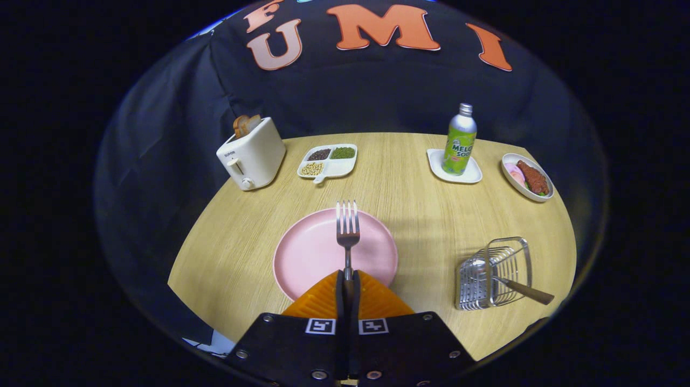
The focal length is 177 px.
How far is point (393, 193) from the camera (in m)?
0.357
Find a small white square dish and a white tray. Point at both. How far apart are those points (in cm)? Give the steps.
Small white square dish: pixel (472, 174), depth ≈ 34.5 cm
White tray: pixel (328, 160), depth ≈ 45.4 cm
Offset in the image plane ≈ 35.1 cm
Depth offset = 45.4 - 34.5 = 10.9 cm
Straight-line distance = √(offset in the image plane² + depth offset²) = √(35.1² + 10.9²) = 36.8 cm
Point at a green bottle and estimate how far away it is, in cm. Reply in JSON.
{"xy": [460, 141], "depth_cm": 28.1}
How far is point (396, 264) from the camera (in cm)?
22.6
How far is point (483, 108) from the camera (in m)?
0.415
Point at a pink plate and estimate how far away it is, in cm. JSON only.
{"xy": [307, 252], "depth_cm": 27.8}
